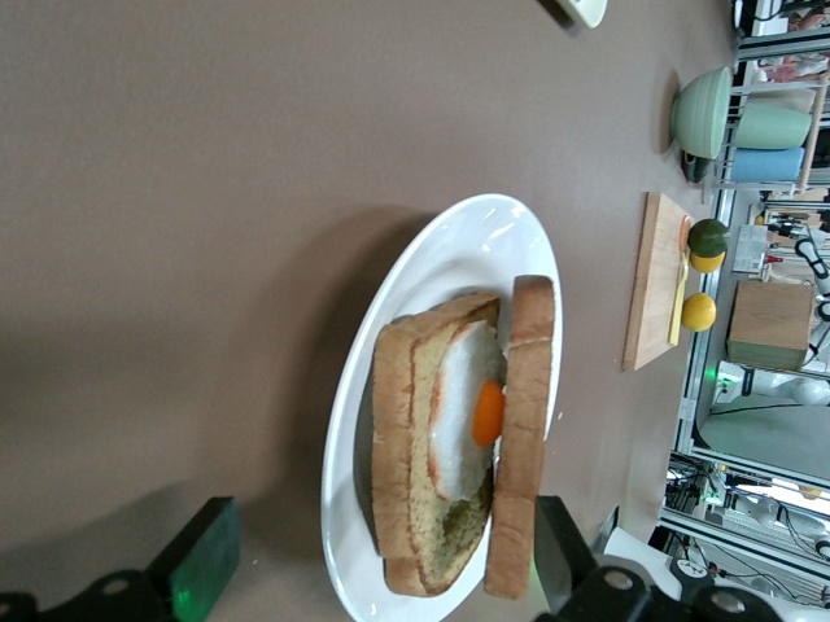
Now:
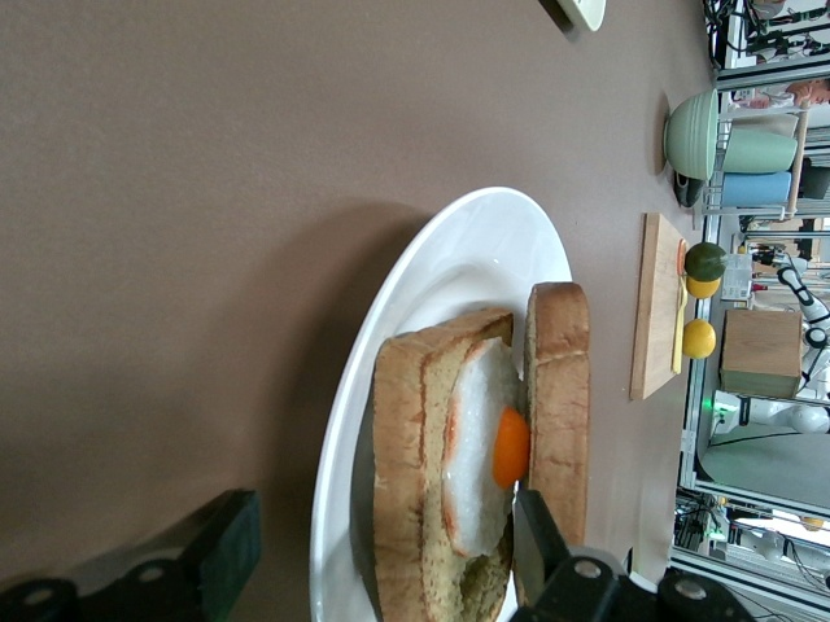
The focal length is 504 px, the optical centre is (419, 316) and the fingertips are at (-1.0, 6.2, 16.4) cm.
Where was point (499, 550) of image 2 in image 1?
[479, 497]
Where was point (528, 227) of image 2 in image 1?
[515, 224]
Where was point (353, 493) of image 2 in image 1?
[356, 446]
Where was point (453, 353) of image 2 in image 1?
[440, 335]
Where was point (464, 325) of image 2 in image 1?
[454, 310]
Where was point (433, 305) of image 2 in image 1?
[430, 290]
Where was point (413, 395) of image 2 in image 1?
[404, 371]
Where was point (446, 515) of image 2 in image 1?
[431, 466]
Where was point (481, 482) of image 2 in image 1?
[462, 441]
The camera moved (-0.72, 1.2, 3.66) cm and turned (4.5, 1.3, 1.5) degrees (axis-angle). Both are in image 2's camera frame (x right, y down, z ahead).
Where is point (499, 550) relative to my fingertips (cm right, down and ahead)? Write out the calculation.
Match in image 1: (479, 497)
Lens distortion: small
Without the rotation = (479, 497) rotated by (-4.5, -1.3, -1.5) degrees = (475, 541)
Disparity in x = 475 − 499 = -24 px
Pixels from centre = 475 − 419 = 56 px
Depth = (focal length × move right − pixels from centre × move ahead) ÷ disparity = (504 × (-0.72) − 56 × 3.66) ÷ (-24) = (-362.88 − 204.96) ÷ (-24) = -567.84 ÷ (-24) = 23.7 cm
Right of the camera = (x − centre x) × depth ÷ focal length = (499 − 419) × 23.7 ÷ 504 = 3.8 cm
Down from the camera = (y − centre y) × depth ÷ focal length = (550 − 316) × 23.7 ÷ 504 = 11.0 cm
From the fingertips = (right, down, depth) − fingertips = (3.8, 11.0, 23.7) − (-1.0, 6.2, 16.4) = (4.8, 4.8, 7.3) cm
If I closed now, would that point be between the fingertips? no
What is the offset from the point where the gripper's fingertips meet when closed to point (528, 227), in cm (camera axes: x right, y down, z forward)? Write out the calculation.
Match in image 1: (515, 224)
Lens distortion: small
Without the rotation = (515, 224) rotated by (-4.5, -1.3, -1.5) degrees = (500, 262)
Disparity in y = 262 − 227 = 35 px
Pixels from centre = 262 − 316 = -54 px
Depth = (focal length × move down − pixels from centre × move ahead) ÷ disparity = (504 × 1.2 − (-54) × 3.66) ÷ 35 = (604.8 − (-197.64)) ÷ 35 = 802.44 ÷ 35 = 22.9 cm
Right of the camera = (x − centre x) × depth ÷ focal length = (528 − 419) × 22.9 ÷ 504 = 5.0 cm
Down from the camera = (y − centre y) × depth ÷ focal length = (227 − 316) × 22.9 ÷ 504 = -4.0 cm
From the fingertips = (right, down, depth) − fingertips = (5.0, -4.0, 22.9) − (-1.0, 6.2, 16.4) = (6.0, -10.2, 6.5) cm
If I closed now, would that point be between the fingertips? no
